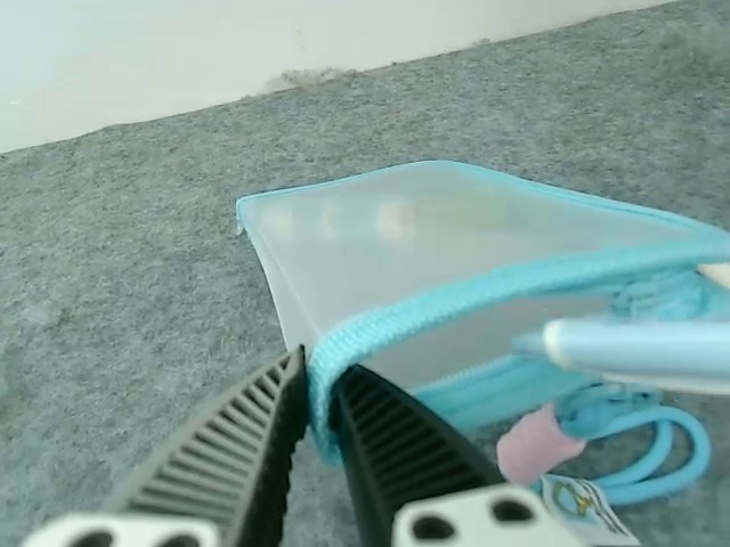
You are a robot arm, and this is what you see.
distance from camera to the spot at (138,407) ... 237 millimeters
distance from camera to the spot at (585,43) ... 410 millimeters
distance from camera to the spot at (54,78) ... 386 millimeters
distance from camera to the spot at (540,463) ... 157 millimeters
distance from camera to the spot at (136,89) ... 404 millimeters
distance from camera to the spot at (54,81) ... 387 millimeters
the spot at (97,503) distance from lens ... 209 millimeters
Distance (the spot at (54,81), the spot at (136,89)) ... 57 millimeters
